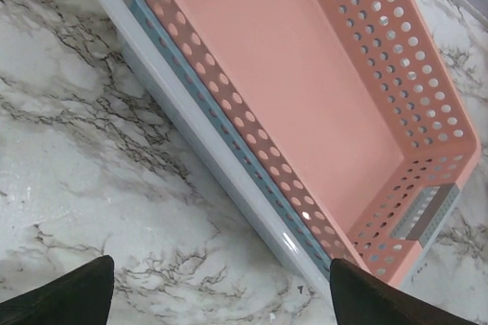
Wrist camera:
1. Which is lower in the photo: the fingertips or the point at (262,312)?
the point at (262,312)
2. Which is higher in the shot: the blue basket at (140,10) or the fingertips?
the blue basket at (140,10)
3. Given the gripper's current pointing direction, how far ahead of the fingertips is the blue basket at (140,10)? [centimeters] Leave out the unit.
17.2
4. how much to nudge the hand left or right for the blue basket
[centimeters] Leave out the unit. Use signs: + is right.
-5.5
